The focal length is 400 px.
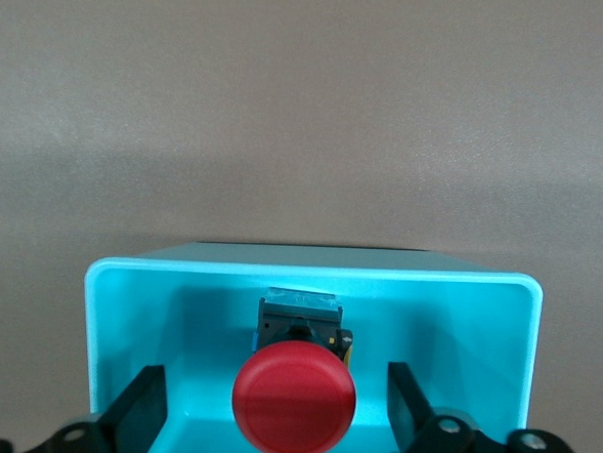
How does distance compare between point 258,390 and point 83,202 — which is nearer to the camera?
point 258,390

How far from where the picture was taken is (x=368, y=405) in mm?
201

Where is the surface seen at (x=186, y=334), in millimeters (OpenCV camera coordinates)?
(-57, 53, 196)

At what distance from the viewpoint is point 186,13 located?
0.178 m

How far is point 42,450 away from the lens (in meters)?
0.104

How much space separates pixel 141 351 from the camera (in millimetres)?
156

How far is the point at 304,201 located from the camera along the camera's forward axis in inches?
7.42

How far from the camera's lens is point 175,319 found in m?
0.189

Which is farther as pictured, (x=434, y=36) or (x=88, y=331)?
(x=434, y=36)

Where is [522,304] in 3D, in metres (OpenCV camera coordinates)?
(0.071, 0.025, 0.127)

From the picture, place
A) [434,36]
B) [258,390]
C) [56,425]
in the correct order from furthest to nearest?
1. [56,425]
2. [434,36]
3. [258,390]

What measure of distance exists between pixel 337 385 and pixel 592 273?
0.505 feet

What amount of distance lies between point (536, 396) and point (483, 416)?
7.7 cm

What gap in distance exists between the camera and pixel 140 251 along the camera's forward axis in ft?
0.630

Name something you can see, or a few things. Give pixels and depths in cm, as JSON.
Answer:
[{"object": "red cap", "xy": [293, 402], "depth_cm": 11.8}]

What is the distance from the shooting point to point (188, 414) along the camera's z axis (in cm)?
20.0

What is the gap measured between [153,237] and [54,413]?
108 mm

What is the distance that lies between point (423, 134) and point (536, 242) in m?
0.077
